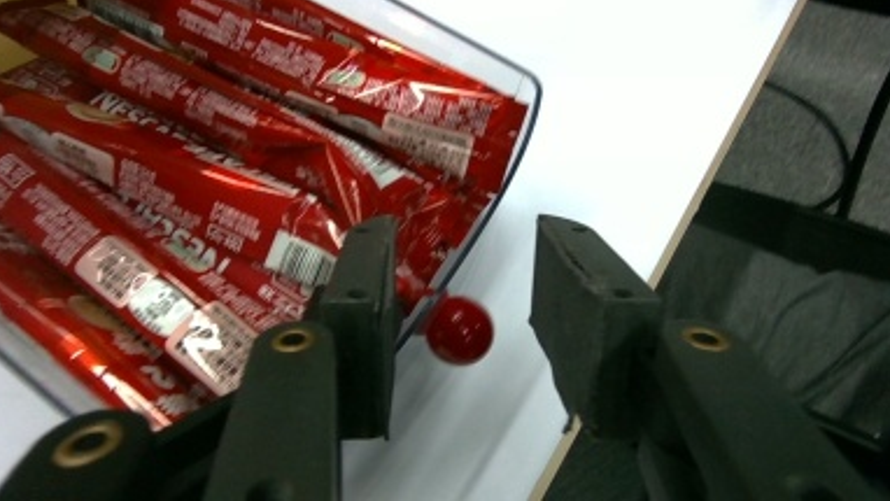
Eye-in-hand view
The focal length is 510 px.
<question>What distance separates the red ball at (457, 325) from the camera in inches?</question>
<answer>~4.9 inches.</answer>
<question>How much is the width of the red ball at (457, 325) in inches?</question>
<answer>~0.7 inches.</answer>
